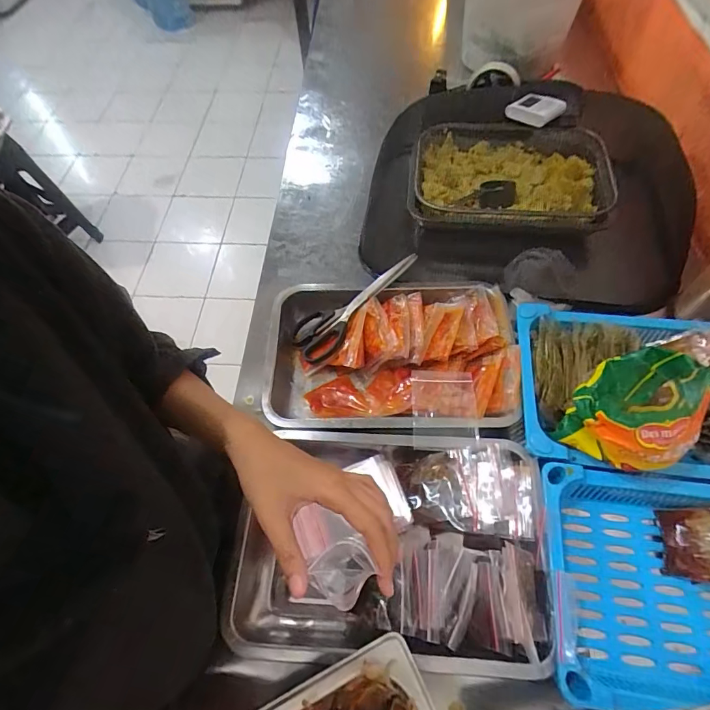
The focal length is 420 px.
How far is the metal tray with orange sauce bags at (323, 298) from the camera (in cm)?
52.6
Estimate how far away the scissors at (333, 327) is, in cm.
56.0
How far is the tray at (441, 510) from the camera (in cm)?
41.7
